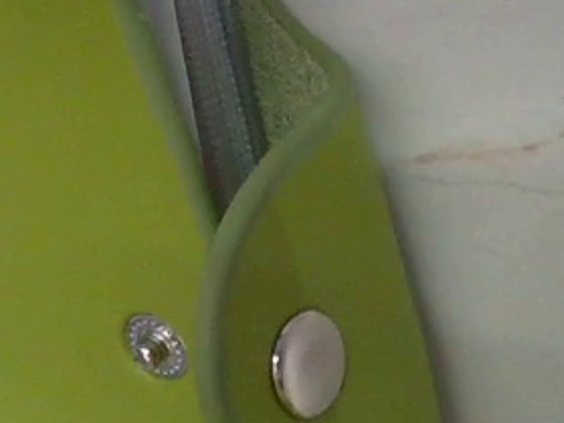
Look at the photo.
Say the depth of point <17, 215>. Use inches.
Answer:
3.8 inches.
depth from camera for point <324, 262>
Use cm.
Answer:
7.9 centimeters.
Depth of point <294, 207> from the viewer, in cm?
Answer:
7.6 centimeters.
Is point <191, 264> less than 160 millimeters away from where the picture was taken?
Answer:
Yes.
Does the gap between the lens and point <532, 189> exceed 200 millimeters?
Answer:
No.
